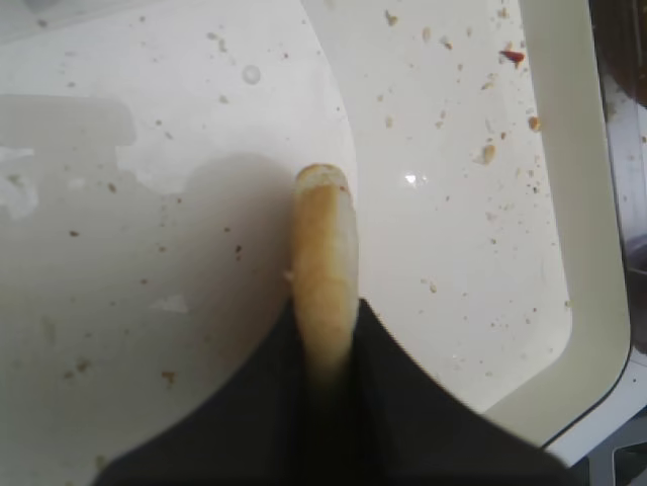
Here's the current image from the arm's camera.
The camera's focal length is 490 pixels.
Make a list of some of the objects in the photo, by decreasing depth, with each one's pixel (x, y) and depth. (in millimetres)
bread crumb: [534, 122], 210 mm
bread crumb: [487, 154], 202 mm
bread crumb: [83, 363], 149 mm
white plastic tray: [151, 153], 148 mm

